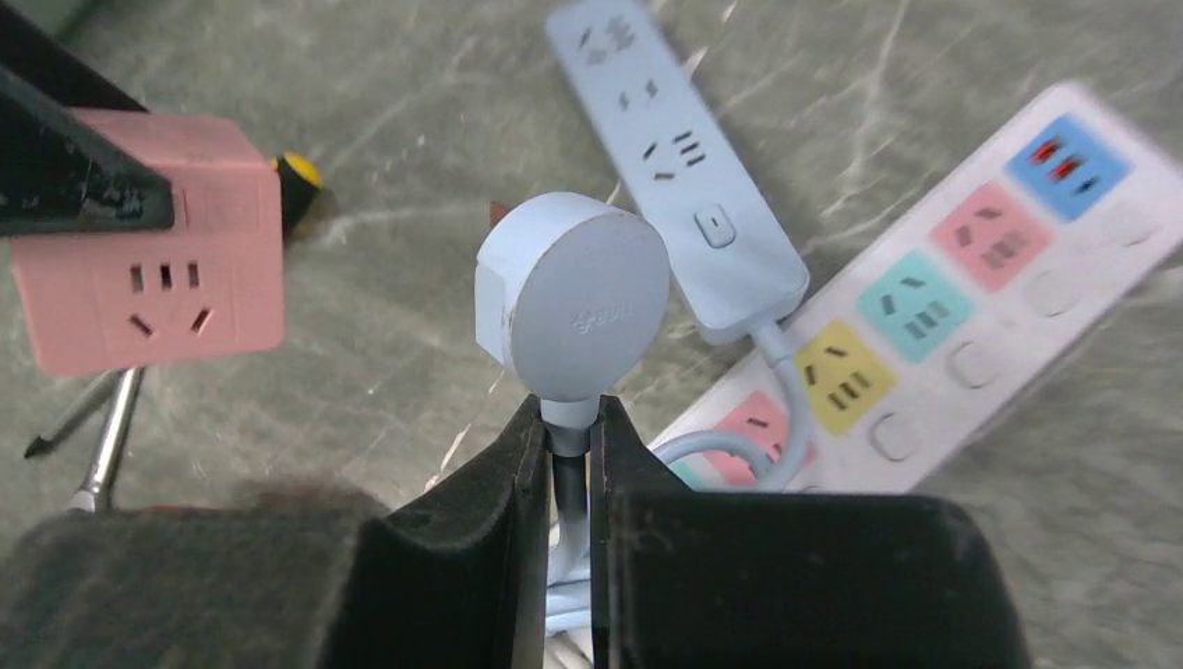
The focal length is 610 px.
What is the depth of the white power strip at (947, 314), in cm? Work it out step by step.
Actual size ≈ 17.8 cm
Endpoints: (813, 439), (1141, 136)
Size in pixels = √((1141 - 813)² + (439 - 136)²) = 447 px
Depth = focal length · actual size / size in pixels = 610 · 17.8 / 447 = 24.3 cm
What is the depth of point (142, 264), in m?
0.158
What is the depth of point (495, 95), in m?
0.304
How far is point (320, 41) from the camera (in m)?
0.321
